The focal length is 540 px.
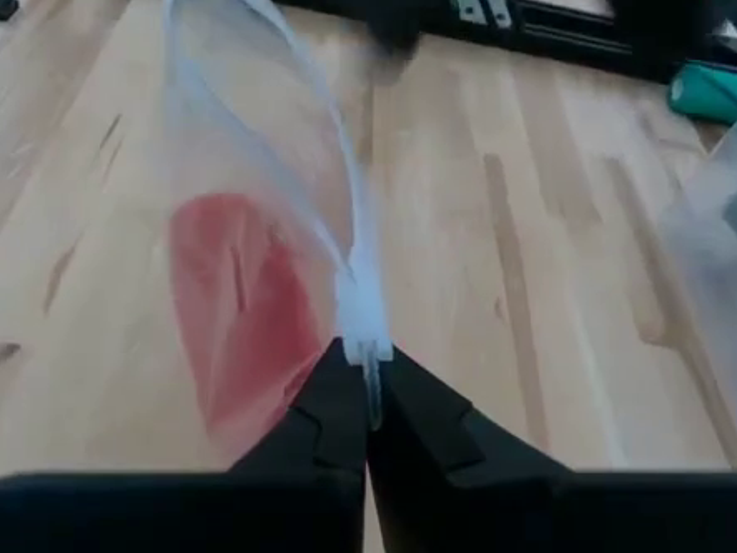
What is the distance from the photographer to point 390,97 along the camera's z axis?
453 millimetres

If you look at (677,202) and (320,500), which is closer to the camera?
(320,500)

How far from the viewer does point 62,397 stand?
245 mm

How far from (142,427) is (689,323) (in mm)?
346

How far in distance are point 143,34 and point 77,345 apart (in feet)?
0.961

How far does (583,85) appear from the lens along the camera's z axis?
531mm

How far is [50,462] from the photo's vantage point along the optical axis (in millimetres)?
227

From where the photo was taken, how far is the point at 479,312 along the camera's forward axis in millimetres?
340

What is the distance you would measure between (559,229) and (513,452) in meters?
0.363

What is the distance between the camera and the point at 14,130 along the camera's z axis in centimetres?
33.5

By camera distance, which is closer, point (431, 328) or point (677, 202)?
point (431, 328)

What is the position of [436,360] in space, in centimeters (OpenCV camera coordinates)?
(3.8, 4.8, 31.1)

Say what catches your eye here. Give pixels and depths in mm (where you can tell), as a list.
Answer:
- red-pink bandage (247, 320)
- clear plastic wrapper (278, 164)
- wooden worktop (531, 280): 365 mm

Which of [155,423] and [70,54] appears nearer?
[155,423]

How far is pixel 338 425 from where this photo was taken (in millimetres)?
68

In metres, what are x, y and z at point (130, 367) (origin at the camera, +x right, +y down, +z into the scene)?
(-0.122, 0.047, 0.263)

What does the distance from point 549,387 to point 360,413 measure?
0.271 metres

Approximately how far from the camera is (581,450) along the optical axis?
0.973 feet
